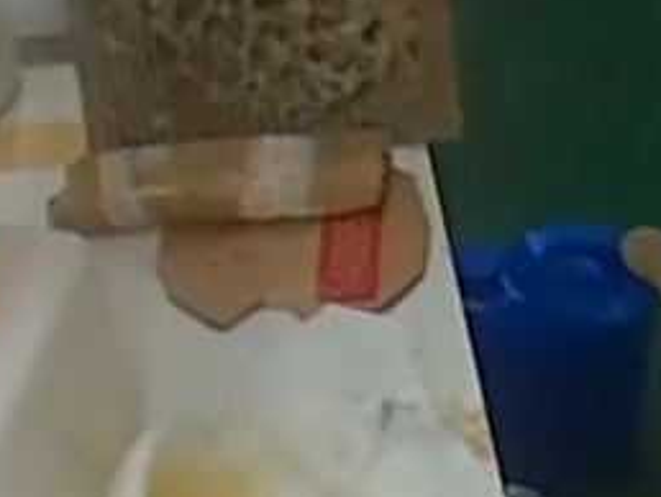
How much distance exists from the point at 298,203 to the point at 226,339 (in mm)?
69

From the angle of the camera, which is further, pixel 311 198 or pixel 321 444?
pixel 311 198

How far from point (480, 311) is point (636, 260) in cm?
25.1

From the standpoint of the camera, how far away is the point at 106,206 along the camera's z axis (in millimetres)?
636

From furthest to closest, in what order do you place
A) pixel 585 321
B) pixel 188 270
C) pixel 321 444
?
1. pixel 585 321
2. pixel 188 270
3. pixel 321 444

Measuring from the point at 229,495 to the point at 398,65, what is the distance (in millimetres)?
230

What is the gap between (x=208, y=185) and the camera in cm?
62.9

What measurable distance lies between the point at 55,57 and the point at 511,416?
0.639 m

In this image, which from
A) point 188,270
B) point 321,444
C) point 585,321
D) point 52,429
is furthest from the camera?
point 585,321

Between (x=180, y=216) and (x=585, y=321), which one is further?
(x=585, y=321)

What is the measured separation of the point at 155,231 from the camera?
0.642 m

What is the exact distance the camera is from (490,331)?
126.4 centimetres

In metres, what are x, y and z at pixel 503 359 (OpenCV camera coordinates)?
(0.145, 0.094, 1.272)

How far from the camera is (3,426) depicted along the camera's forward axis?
0.441 m

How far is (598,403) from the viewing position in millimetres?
1281

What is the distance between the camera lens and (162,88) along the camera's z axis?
666 mm

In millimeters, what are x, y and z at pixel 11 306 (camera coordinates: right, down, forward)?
(-96, 17, 455)

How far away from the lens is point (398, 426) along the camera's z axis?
21.26 inches

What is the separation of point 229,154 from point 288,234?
4.3 cm

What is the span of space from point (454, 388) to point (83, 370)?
0.503ft

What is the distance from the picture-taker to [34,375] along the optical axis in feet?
1.483

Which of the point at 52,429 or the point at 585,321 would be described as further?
the point at 585,321

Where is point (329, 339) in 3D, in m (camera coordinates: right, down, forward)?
(-0.001, 0.035, 0.586)
